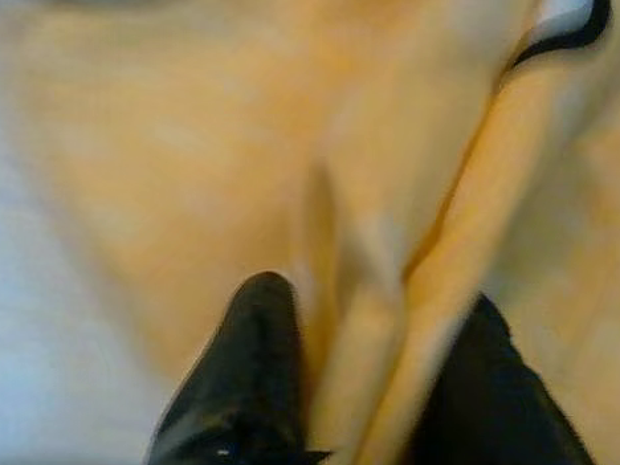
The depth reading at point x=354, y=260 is 7.5 cm.
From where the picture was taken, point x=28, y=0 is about 18.5 cm away.
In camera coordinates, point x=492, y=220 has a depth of 7.8 cm.
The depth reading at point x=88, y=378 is 16.7 cm.
